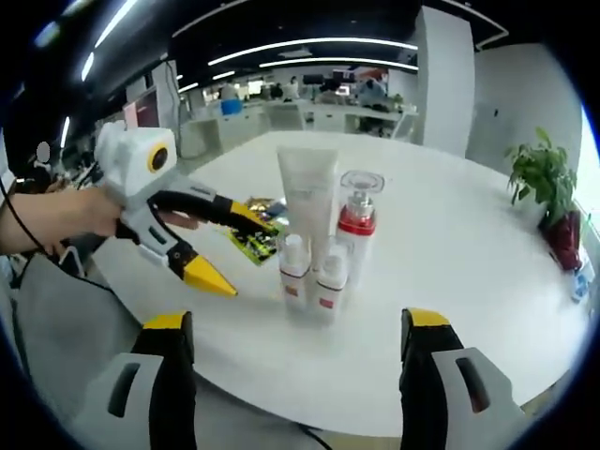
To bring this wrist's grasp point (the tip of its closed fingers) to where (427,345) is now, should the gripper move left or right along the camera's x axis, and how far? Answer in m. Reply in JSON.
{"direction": "right", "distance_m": 0.043}

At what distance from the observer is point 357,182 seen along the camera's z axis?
0.170 m

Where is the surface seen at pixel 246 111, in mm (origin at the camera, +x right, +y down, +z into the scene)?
(-740, -1693, 2512)

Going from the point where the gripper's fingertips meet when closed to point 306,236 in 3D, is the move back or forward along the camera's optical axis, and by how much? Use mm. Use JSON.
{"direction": "forward", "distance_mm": 59}

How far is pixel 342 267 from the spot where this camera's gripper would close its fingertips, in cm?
5.4

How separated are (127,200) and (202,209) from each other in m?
0.084

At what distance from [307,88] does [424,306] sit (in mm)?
4733

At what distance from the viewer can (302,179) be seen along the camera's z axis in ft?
0.624

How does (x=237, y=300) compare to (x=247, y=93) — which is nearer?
(x=237, y=300)

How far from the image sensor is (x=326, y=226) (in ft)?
0.707

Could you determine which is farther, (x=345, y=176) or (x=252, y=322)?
(x=252, y=322)

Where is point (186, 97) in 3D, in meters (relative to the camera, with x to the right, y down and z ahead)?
(-2.626, -3.056, 3.473)

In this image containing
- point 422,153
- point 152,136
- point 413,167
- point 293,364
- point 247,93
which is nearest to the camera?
point 152,136

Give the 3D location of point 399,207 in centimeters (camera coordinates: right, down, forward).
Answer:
(24.0, -4.3, 41.9)

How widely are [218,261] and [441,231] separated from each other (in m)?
0.447

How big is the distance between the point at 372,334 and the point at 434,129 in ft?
9.151

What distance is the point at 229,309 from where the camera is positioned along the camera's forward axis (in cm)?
24.9

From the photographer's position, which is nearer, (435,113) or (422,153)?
(422,153)

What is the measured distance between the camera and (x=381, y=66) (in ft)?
9.749

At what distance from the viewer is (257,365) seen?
18.8 centimetres

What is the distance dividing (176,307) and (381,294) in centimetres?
30.6

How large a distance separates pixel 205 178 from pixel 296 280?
0.570 m

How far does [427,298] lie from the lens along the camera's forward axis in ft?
0.768

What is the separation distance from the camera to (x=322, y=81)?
3.552 metres

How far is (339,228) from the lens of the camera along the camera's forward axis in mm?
191

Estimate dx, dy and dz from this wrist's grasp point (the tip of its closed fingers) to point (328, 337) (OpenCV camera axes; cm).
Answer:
(2.8, 7.9, 8.6)

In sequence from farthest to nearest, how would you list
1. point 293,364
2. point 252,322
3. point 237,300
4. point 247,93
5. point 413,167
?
point 247,93 > point 413,167 > point 237,300 > point 252,322 > point 293,364
